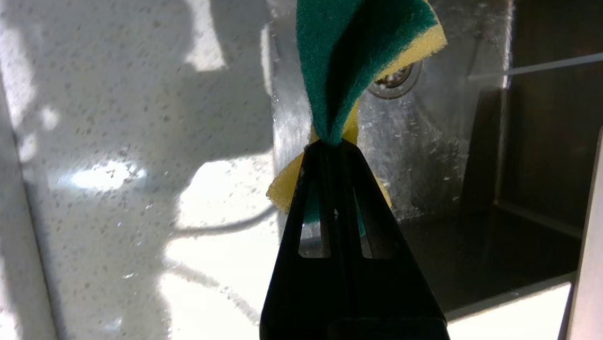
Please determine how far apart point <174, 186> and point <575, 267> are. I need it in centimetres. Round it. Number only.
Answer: 51
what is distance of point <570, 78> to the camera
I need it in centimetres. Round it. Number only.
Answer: 50
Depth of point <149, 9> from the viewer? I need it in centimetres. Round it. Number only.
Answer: 21
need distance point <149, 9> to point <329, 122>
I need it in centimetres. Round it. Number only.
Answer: 16
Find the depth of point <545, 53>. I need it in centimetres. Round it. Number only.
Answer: 53
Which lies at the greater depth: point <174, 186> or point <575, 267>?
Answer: point <575, 267>
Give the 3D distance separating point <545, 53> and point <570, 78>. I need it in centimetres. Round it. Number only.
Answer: 6
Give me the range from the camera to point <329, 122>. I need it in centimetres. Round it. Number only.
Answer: 11
